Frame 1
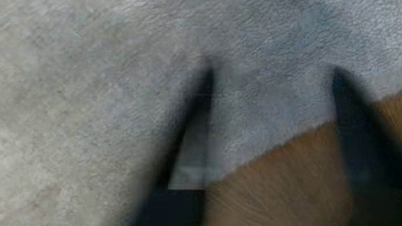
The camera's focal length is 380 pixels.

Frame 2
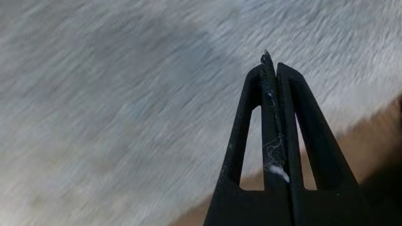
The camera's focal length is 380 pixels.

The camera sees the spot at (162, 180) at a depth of 12 inches.
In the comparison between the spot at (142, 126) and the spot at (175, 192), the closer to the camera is the spot at (142, 126).
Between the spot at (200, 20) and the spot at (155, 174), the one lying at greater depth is the spot at (155, 174).
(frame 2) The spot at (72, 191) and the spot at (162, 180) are 3 inches apart.
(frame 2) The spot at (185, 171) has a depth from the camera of 12 inches.
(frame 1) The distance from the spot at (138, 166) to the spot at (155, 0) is 7 inches.
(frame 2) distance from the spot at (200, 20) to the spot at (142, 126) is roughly 3 inches
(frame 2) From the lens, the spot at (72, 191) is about 11 inches away.
